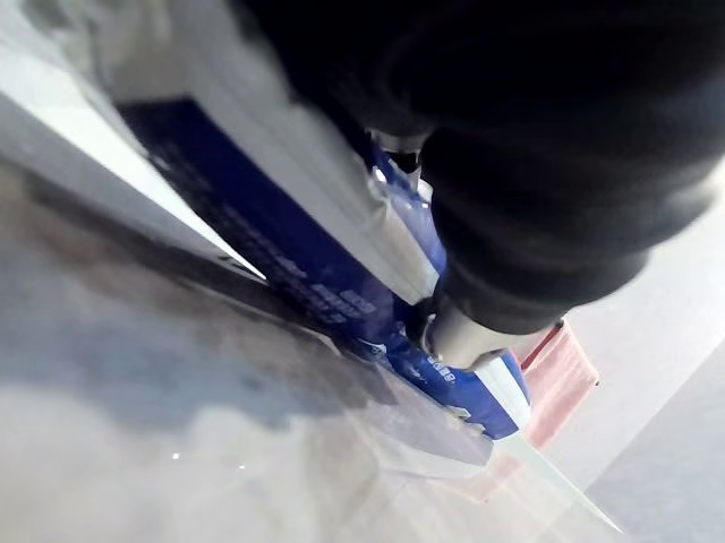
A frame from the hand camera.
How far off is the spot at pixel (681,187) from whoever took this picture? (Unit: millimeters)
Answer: 60 millimeters
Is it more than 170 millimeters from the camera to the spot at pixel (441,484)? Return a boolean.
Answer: false
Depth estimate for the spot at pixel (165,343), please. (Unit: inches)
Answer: 2.5 inches
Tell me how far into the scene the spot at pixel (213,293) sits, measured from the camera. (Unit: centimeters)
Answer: 8.2 centimeters
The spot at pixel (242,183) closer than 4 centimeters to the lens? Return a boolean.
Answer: false
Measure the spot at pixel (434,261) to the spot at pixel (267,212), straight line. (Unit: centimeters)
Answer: 4.2 centimeters
